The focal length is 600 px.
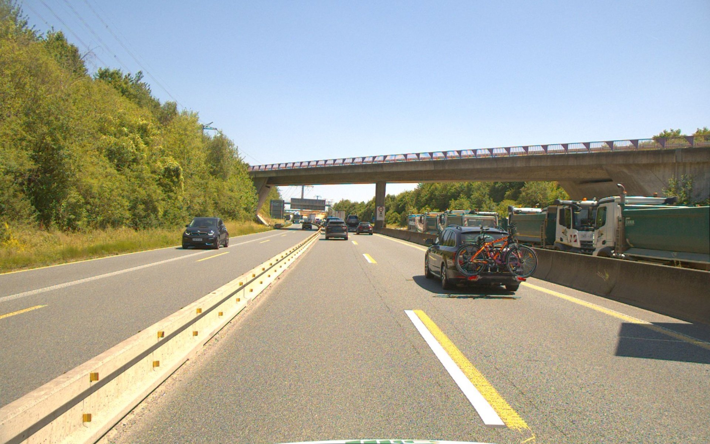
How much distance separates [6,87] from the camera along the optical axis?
27284mm

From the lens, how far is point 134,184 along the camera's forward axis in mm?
38100

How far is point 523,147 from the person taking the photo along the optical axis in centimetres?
6525

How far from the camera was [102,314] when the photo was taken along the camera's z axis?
31.4ft

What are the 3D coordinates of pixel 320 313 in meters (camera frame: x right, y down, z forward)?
(-0.67, 1.51, 9.96)

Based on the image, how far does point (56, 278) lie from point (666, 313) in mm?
13849

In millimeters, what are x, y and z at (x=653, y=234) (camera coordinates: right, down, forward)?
(9218, 493, 18775)

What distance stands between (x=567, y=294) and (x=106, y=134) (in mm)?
36314

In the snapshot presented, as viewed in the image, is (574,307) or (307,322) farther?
(574,307)

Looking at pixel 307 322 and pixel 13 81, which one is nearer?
pixel 307 322

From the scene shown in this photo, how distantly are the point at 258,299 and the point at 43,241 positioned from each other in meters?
15.3

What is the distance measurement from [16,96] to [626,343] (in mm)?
29189

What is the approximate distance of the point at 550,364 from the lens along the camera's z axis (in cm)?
649

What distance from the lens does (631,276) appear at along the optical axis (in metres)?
12.6

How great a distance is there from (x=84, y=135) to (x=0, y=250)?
1446cm

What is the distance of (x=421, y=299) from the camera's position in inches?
470

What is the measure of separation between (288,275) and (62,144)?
15659mm

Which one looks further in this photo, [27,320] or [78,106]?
[78,106]

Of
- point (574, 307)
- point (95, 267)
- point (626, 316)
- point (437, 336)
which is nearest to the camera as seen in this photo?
point (437, 336)

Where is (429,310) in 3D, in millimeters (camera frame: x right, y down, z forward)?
(1199, 1534, 10444)

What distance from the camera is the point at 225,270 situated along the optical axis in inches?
718

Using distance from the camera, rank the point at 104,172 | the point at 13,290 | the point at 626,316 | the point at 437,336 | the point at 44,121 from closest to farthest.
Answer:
the point at 437,336, the point at 626,316, the point at 13,290, the point at 44,121, the point at 104,172

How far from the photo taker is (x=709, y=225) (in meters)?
15.9
